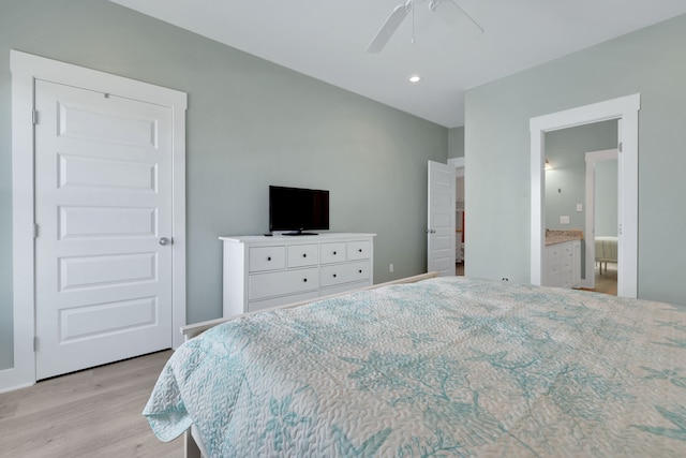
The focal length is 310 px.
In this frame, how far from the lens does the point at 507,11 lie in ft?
7.77

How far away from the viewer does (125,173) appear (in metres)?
2.40

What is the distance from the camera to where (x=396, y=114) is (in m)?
4.50

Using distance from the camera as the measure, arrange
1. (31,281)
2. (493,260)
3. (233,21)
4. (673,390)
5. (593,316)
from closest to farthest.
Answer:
1. (673,390)
2. (593,316)
3. (31,281)
4. (233,21)
5. (493,260)

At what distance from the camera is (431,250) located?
4.88 metres

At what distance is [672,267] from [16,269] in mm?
4748

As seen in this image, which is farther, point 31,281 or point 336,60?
point 336,60

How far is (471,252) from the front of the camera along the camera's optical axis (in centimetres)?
378

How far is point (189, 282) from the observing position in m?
2.72

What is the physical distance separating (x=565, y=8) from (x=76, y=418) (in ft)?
13.8

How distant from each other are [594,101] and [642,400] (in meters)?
3.16

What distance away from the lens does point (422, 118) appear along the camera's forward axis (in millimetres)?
4883

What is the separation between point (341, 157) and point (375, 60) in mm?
1134

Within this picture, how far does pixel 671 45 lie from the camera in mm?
2475

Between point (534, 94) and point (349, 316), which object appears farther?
point (534, 94)

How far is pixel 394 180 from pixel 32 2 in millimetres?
3828

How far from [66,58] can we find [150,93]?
514 mm

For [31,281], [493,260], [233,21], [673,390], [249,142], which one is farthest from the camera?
[493,260]

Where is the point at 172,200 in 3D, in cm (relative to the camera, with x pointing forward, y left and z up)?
(260, 142, 24)

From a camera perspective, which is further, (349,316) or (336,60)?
(336,60)

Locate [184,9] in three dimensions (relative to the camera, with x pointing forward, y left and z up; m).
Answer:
(2.38, 1.20, 1.67)

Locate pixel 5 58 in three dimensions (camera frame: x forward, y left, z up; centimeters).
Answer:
(200, 215, 109)

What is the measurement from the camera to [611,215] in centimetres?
660
